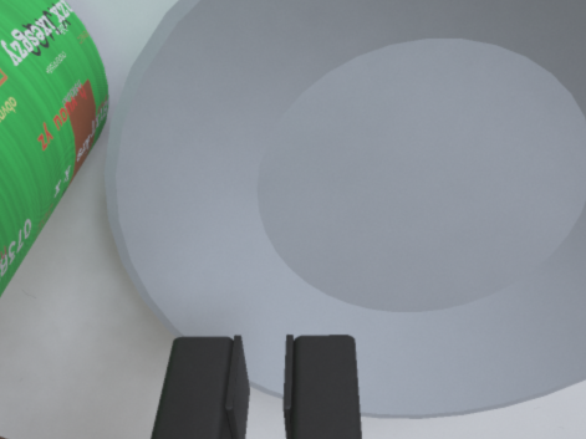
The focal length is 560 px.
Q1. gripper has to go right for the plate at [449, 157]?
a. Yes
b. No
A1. a

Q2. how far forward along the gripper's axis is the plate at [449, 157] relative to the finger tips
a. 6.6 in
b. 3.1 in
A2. b

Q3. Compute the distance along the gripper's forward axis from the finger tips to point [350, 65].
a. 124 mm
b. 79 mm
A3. b

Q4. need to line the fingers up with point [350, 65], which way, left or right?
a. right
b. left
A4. a

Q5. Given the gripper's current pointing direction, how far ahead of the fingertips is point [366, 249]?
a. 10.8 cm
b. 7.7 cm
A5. b

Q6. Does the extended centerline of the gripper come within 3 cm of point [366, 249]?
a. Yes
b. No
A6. b

